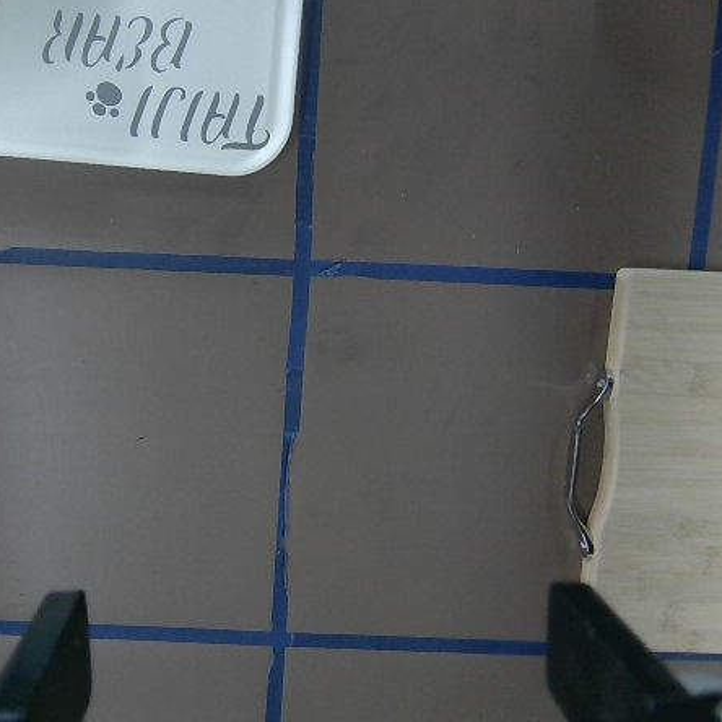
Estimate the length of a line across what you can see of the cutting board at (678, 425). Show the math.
Physical span ≈ 23.7 cm
Opposite edges: (678, 272), (678, 651)
Span in pixels = 651 − 272 = 379 px
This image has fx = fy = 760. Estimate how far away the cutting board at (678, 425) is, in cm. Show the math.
Depth = focal length × physical span / span in pixels = 760 × 23.7 / 379 = 47.5 cm
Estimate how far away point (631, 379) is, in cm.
44.6
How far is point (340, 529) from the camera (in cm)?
47.4
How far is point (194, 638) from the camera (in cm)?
48.4
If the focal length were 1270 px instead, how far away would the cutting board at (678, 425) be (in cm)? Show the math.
Depth = focal length × physical span / span in pixels = 1270 × 23.7 / 379 = 79.4 cm
